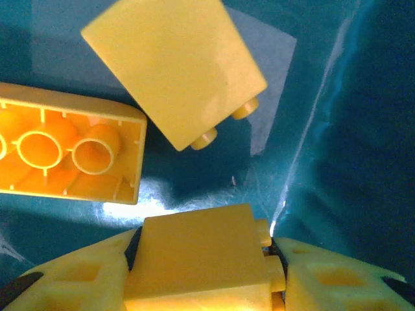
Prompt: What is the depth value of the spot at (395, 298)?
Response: 0.053 m

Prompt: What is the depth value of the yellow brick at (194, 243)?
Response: 0.077 m

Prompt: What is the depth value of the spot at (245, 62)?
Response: 0.066 m

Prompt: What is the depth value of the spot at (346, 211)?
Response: 0.095 m

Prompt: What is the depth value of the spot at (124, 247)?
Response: 0.078 m

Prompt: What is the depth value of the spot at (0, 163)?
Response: 0.085 m

